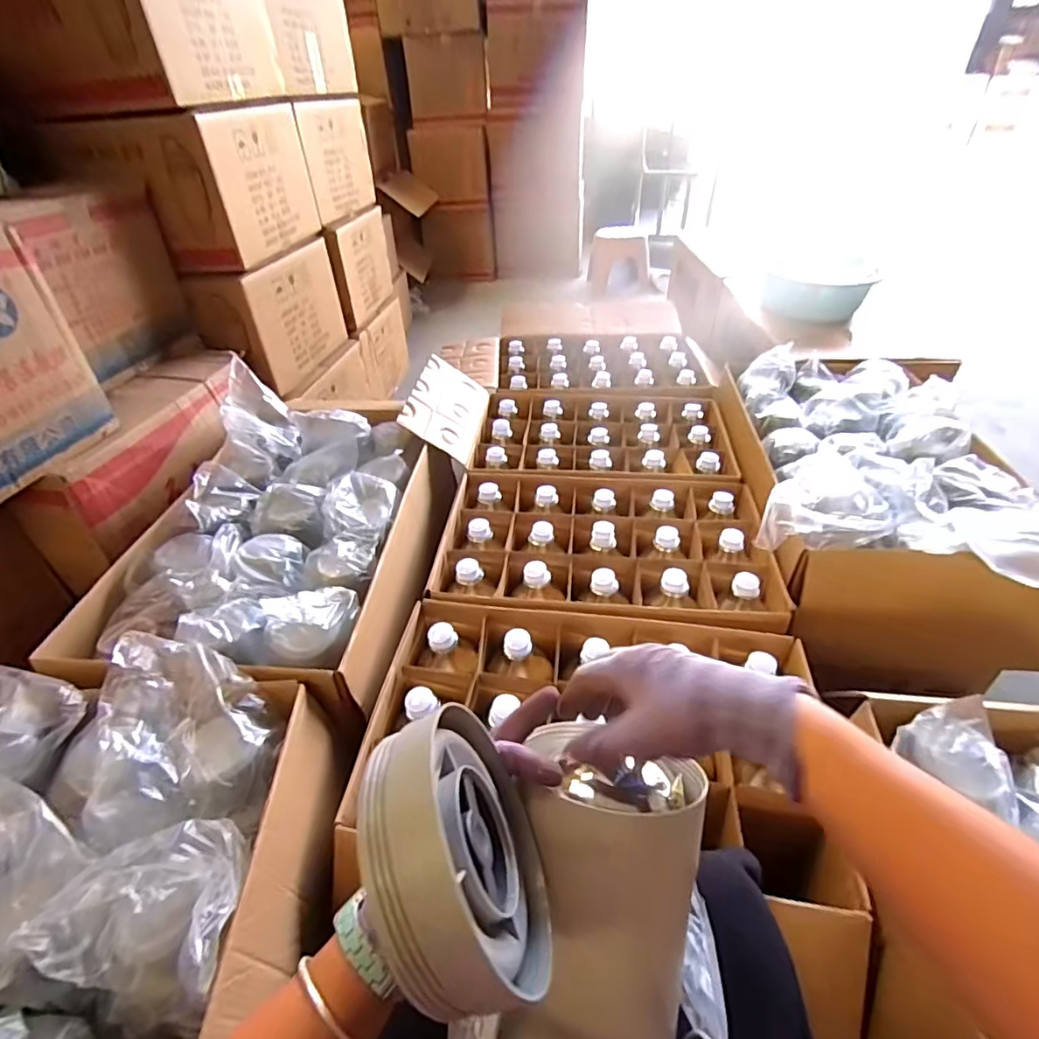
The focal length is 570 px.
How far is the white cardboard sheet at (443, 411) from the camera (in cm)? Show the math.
Endpoints: (411, 389), (480, 436)
True size ≈ 19.8 cm
Apparent size = sqrt((480 - 411)^2 + (436 - 389)^2) = 83 px
Distance = focal length * true size / apparent size = 570 * 19.8 / 83 = 136.0 cm
